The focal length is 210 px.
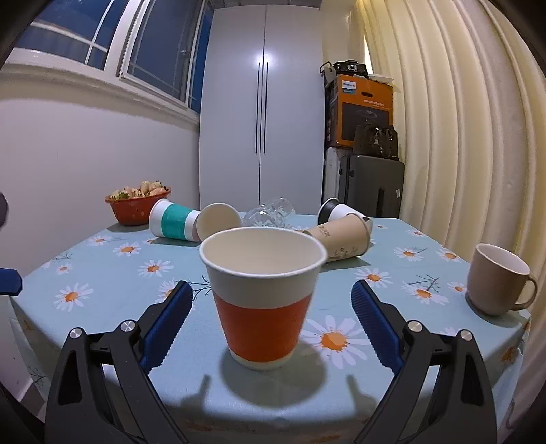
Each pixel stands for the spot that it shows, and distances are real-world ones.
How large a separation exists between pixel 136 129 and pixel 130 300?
3.148 feet

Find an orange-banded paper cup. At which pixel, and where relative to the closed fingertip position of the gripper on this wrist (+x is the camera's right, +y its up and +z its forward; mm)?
(262,301), offset (-5, 0, -29)

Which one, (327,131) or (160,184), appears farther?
(327,131)

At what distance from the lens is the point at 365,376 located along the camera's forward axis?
0.379ft

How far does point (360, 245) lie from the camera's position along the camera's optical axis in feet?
0.935

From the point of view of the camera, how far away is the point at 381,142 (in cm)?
107.0

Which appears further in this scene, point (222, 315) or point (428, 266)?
point (428, 266)

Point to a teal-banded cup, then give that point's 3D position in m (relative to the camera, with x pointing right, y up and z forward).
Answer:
[172, 224], at (-0.171, 0.005, 0.338)

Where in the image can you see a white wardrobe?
[260,113]

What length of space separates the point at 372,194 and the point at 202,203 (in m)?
1.303

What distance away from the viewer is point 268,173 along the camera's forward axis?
161.8 cm

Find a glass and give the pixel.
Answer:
(271, 213)

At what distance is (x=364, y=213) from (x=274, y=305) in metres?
1.220

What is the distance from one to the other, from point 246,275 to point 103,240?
414 millimetres

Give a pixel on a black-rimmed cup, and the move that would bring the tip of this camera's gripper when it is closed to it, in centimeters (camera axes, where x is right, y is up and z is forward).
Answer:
(336, 210), offset (12.2, 6.7, 24.6)

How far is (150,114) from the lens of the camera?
0.874 meters

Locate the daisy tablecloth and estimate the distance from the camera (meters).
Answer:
(113,273), 0.233 meters

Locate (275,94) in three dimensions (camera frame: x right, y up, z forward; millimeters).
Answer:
(40, 1051, 1423)

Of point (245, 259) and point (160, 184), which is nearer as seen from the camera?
point (245, 259)

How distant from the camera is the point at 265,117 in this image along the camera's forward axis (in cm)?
148.5

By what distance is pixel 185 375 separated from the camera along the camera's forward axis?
11.5 centimetres

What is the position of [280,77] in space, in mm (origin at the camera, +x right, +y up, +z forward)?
(84, 1205, 1374)

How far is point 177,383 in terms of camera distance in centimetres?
10.7
